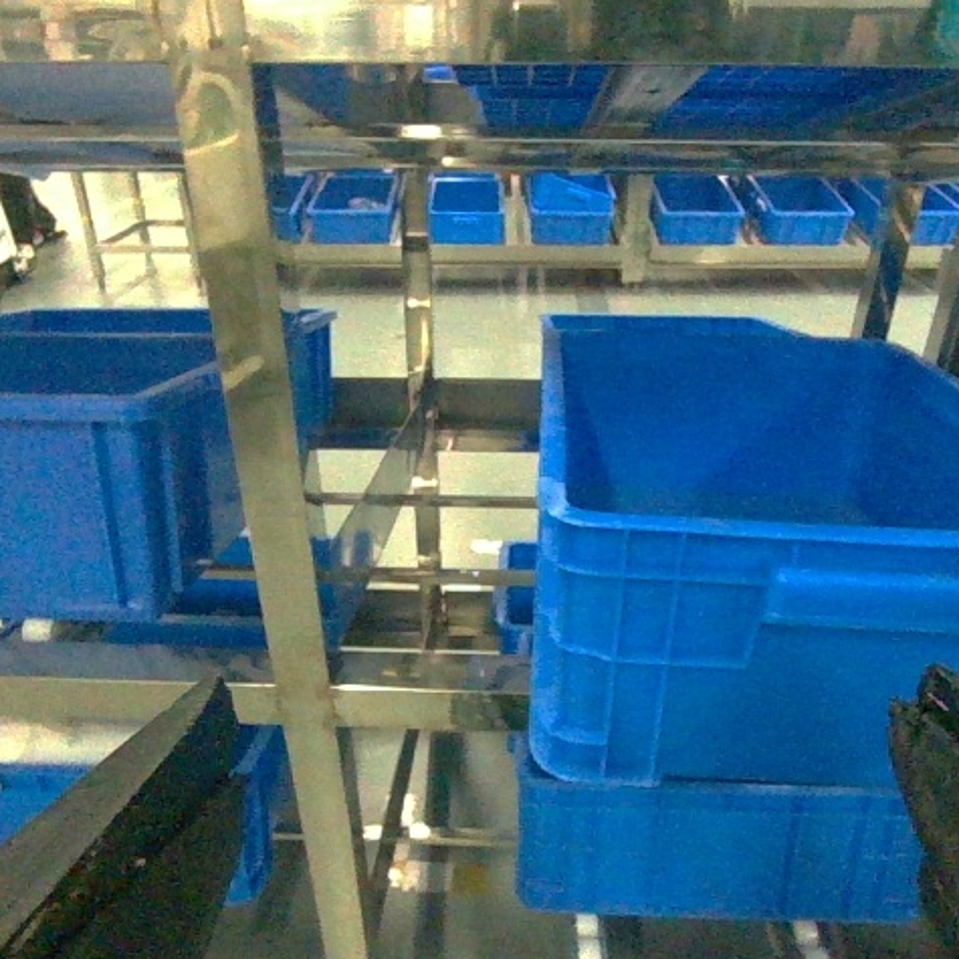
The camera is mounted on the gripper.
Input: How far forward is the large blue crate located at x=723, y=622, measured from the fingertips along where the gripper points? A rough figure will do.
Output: Something like 24 centimeters.
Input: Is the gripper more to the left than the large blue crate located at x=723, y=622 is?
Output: yes
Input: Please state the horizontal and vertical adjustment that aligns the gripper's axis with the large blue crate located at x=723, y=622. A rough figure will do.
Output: You'd move 10 centimeters to the right and 19 centimeters down.
